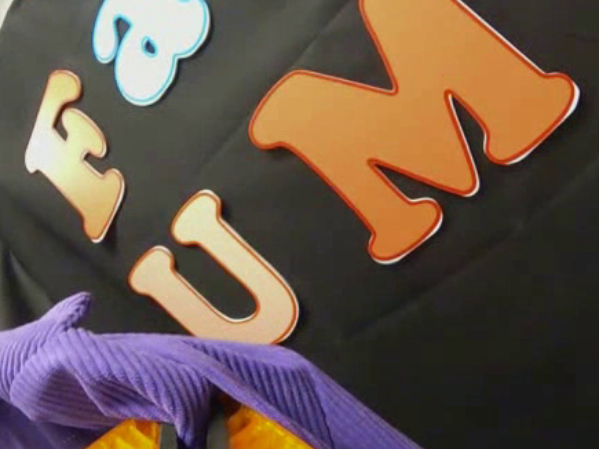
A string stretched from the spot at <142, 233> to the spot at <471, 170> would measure 60 centimeters.
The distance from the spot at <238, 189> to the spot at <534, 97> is 47 centimeters.
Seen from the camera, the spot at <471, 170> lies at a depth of 56 centimeters.
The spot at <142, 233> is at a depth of 81 centimeters.
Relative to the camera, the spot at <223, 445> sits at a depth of 10 centimeters.
